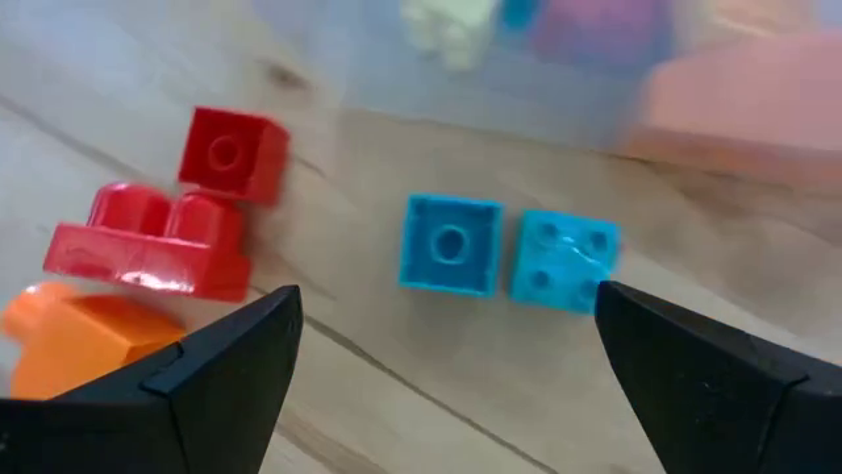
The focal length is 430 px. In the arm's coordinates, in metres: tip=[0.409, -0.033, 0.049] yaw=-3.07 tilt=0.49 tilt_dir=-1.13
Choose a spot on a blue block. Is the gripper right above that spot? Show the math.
Blue block: pixel (451, 228)
Spot straight below the gripper: (474, 299)
Gap right in the picture ≈ -0.006 m
Gap up in the picture ≈ 0.026 m
Picture right, in the arm's axes = (cos(yaw), sin(yaw)) = (cos(-3.07), sin(-3.07)) = (-0.997, -0.072)
Picture up, in the arm's axes = (-sin(yaw), cos(yaw)) = (0.072, -0.997)
Move = gap right · picture right + gap up · picture up = -0.006 · (-0.997, -0.072) + 0.026 · (0.072, -0.997) = (0.008, -0.025) m
New position = tip + move = (0.409, -0.033) + (0.008, -0.025) = (0.417, -0.058) m
Distance to move = √(0.008² + (-0.025)²) = 0.026 m
Lined up (within 0.02 m)? 0.026 ≥ 0.02, so no
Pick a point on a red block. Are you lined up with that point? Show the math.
Red block: pixel (155, 244)
Spot straight below the gripper: (474, 299)
Gap right in the picture ≈ -0.110 m
Gap up in the picture ≈ 0.020 m
Picture right, in the arm's axes = (cos(yaw), sin(yaw)) = (cos(-3.07), sin(-3.07)) = (-0.997, -0.072)
Picture up, in the arm's axes = (-sin(yaw), cos(yaw)) = (0.072, -0.997)
Move = gap right · picture right + gap up · picture up = -0.110 · (-0.997, -0.072) + 0.020 · (0.072, -0.997) = (0.111, -0.012) m
New position = tip + move = (0.409, -0.033) + (0.111, -0.012) = (0.520, -0.045) m
Distance to move = √(0.111² + (-0.012)²) = 0.112 m
Lined up (within 0.02 m)? 0.112 ≥ 0.02, so no
